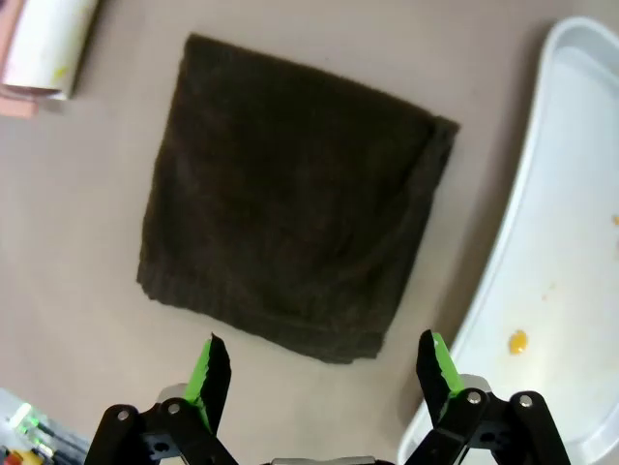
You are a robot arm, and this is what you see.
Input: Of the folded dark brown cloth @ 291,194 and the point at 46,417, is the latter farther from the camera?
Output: Yes
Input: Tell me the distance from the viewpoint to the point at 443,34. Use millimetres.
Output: 173 millimetres
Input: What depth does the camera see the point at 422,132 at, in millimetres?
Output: 179 millimetres
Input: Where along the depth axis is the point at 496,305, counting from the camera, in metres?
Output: 0.211 metres
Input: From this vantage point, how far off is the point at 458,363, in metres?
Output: 0.223 metres
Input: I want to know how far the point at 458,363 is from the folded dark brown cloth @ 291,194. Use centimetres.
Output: 16.3 centimetres
